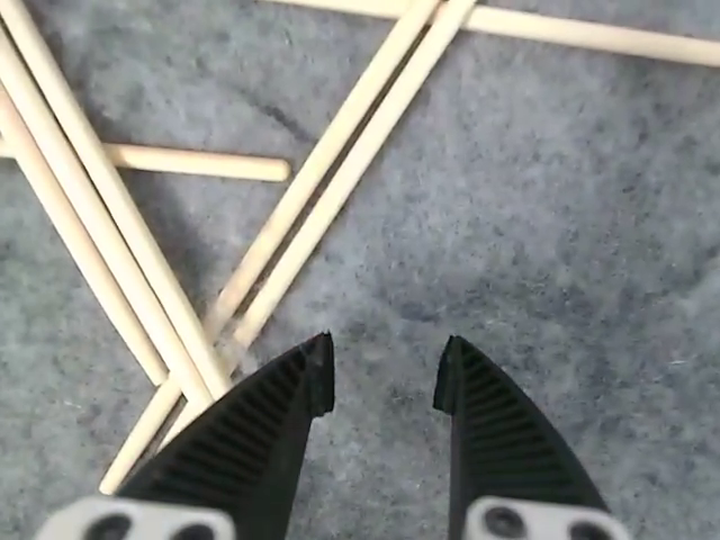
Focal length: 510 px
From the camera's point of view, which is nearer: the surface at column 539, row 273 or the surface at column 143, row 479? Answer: surface at column 143, row 479
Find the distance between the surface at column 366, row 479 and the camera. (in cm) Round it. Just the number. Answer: 15
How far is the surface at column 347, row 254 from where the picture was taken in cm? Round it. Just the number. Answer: 14
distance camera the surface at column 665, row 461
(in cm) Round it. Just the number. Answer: 15
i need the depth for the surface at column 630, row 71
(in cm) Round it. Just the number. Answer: 14
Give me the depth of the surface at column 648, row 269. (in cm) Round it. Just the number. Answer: 14
